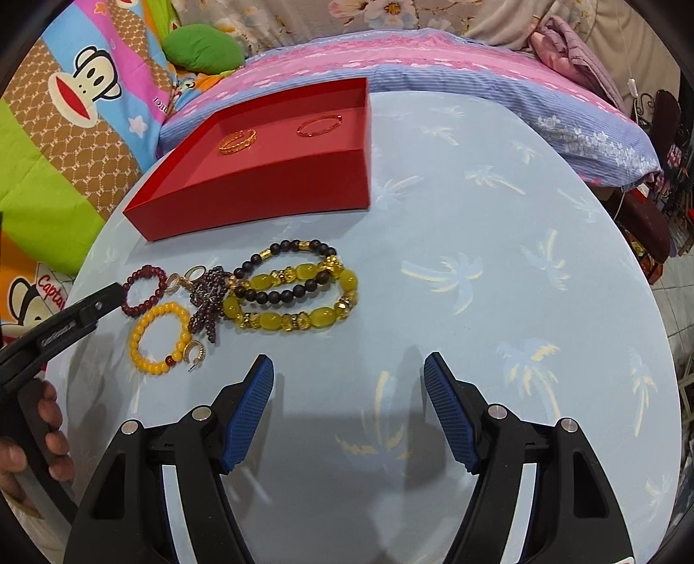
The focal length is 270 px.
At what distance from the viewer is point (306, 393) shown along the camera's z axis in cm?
13.3

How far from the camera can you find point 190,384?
0.14m

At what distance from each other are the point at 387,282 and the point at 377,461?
0.10 meters

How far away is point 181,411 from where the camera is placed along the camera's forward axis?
134 millimetres

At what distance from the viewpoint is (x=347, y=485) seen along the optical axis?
10.4 centimetres

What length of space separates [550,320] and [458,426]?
0.339ft

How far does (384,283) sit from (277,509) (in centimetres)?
14.2

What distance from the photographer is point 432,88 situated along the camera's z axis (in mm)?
361

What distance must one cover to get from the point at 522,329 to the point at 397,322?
0.243 feet

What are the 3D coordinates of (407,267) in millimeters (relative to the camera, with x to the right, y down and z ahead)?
(36, -15, 163)

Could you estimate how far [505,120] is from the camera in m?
0.27

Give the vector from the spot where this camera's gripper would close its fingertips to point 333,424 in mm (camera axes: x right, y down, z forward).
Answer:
(-9, 29, -7)

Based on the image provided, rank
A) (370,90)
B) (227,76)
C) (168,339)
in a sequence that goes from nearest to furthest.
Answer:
(168,339) < (370,90) < (227,76)

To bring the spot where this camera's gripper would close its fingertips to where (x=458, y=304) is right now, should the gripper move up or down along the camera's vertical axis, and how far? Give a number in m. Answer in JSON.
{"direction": "up", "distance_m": 0.029}

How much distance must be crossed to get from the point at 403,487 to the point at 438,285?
0.370ft

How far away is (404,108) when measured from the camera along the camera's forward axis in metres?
0.30

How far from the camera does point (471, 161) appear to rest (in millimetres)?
215

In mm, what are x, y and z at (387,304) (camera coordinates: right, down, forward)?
(22, 7, 153)

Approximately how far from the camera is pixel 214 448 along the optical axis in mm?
61

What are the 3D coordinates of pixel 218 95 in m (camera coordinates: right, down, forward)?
(-0.304, -0.462, 0.451)

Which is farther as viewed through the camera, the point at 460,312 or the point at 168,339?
the point at 168,339

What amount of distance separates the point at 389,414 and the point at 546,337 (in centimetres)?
10.0

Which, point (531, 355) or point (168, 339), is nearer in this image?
point (531, 355)

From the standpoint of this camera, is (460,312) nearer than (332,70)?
Yes

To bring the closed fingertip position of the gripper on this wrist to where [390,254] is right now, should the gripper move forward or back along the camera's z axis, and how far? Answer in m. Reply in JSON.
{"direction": "forward", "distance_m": 0.042}

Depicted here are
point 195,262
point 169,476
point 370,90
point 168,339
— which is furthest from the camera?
point 370,90

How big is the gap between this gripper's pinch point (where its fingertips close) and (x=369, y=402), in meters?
0.02
